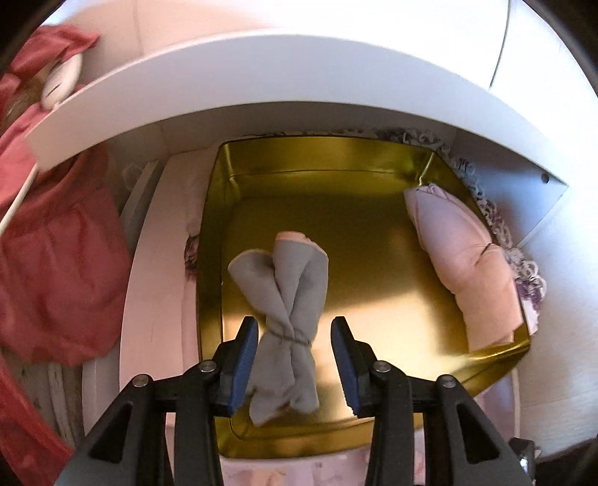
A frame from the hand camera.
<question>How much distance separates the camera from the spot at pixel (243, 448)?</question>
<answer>About 122 millimeters</answer>
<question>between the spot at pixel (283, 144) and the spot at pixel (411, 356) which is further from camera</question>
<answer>The spot at pixel (283, 144)</answer>
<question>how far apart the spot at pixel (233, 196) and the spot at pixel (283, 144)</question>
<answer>About 84 millimeters</answer>
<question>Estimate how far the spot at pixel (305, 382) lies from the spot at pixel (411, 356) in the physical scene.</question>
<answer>About 102 millimeters</answer>
